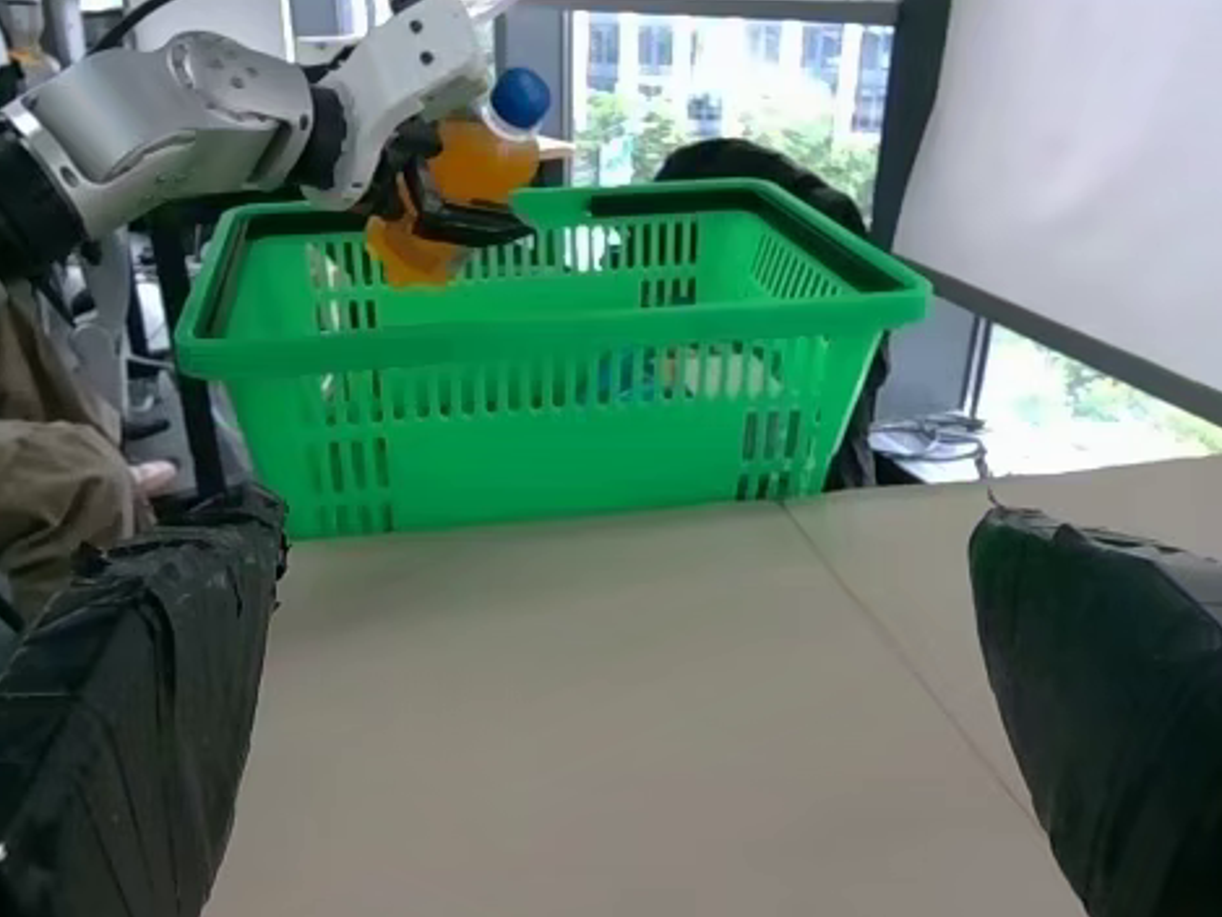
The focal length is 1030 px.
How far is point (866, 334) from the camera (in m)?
0.53
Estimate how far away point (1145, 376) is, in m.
0.88
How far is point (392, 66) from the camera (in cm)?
43.8
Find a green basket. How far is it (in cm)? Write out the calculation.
Position in the image: (363, 399)
Opposite edges: (200, 376), (879, 337)
Span in pixels = √((879 − 200)² + (376 − 337)²) = 680 px
True span ≈ 34.2 cm
Distance from the camera = focal length × true span / span in pixels = 1030 × 34.2 / 680 = 51.8 cm
